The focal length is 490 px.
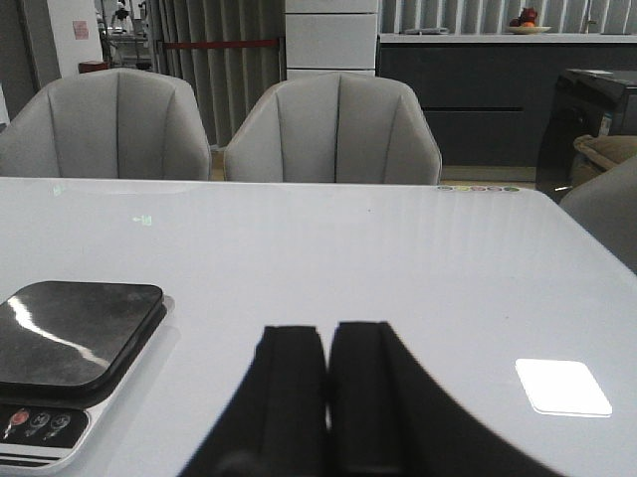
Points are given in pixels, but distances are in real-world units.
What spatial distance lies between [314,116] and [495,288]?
2.423 ft

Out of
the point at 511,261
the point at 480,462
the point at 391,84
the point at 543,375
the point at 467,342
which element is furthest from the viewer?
the point at 391,84

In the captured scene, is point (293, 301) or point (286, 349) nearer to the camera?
point (286, 349)

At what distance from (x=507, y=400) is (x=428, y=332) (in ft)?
0.32

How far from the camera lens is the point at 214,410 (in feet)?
1.19

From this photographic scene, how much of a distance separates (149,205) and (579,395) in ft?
2.10

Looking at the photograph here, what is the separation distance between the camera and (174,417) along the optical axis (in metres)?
0.36

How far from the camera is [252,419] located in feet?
0.28

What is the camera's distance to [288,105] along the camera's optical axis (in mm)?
1156

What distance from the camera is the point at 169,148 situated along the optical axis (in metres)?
1.14

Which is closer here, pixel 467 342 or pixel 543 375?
pixel 543 375

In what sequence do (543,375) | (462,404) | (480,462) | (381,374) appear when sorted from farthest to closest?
(543,375) > (462,404) > (381,374) > (480,462)

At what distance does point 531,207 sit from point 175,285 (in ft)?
1.80

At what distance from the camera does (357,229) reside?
691 millimetres

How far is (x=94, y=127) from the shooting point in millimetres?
1186

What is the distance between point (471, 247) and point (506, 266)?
0.06 metres

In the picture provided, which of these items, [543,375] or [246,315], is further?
[246,315]

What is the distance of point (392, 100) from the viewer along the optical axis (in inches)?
43.75

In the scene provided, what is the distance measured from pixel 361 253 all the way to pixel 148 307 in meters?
0.28

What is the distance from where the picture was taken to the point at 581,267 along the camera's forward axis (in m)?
0.58

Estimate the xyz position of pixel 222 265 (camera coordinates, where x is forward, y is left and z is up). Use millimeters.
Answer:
(584, 111, -46)

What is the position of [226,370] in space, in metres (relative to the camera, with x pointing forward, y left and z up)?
(0.407, 0.074, -0.119)

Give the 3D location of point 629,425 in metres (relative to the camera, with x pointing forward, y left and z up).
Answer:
(0.354, -0.225, -0.143)
